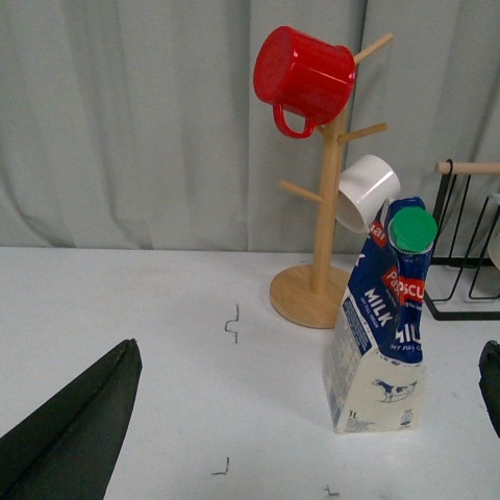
To aim the arm at the cup at [302, 73], jog it 1 in right and 1 in up.
The camera sees the cup at [302, 73] at a depth of 14 in.
The approach depth from the fingertips to the green cap at [414, 228] is about 7 in.
Lining my fingers up with the green cap at [414, 228] takes a sideways move of 4 in right.
